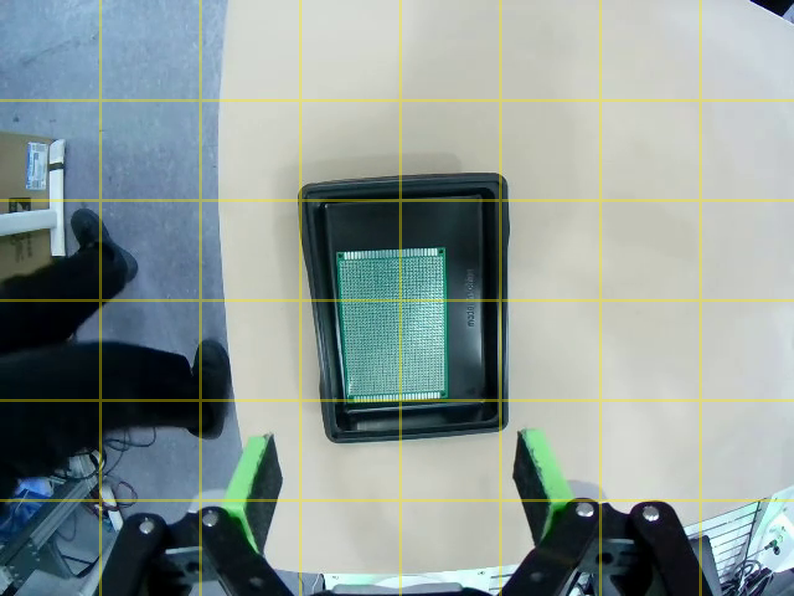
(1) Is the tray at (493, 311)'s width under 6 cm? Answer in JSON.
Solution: {"answer": false}
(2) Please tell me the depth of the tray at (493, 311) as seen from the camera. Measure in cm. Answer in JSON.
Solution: {"answer_cm": 30.9}
